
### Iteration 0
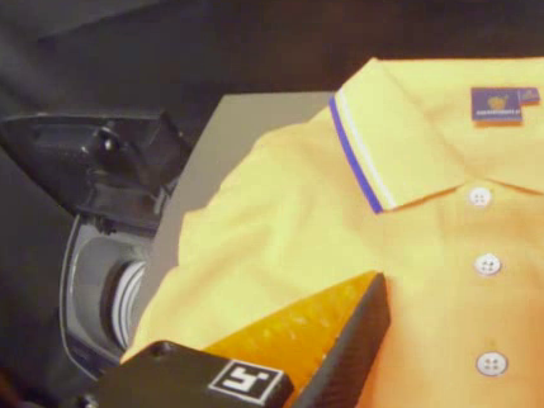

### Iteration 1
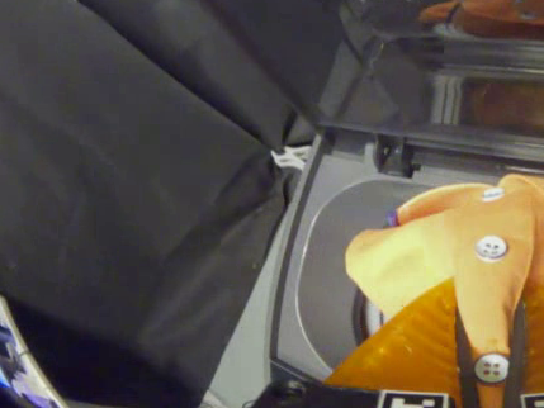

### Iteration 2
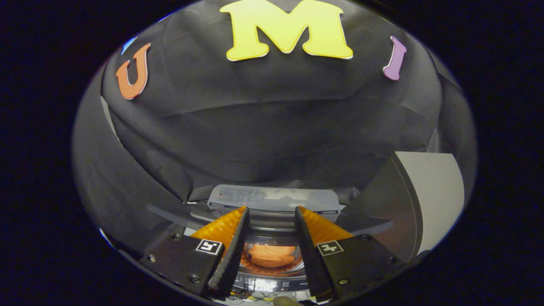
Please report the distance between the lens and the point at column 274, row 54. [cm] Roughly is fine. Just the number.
20
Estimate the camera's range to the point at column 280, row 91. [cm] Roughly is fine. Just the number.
26
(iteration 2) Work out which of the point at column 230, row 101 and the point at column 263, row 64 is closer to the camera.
point at column 263, row 64
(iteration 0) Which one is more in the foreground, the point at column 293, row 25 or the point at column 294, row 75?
point at column 293, row 25
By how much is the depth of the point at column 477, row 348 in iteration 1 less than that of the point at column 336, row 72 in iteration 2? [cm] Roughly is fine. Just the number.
13
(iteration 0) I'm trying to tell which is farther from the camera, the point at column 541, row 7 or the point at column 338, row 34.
point at column 338, row 34
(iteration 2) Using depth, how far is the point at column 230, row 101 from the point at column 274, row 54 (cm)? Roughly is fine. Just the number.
15
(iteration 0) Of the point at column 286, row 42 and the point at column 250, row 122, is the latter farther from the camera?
no
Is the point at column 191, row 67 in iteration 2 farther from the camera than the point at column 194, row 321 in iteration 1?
no
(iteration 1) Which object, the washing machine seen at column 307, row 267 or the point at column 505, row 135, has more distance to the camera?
washing machine seen at column 307, row 267
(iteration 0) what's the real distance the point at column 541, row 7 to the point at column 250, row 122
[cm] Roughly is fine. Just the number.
48
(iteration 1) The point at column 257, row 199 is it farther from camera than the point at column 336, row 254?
yes
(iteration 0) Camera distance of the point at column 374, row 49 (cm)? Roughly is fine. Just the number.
58
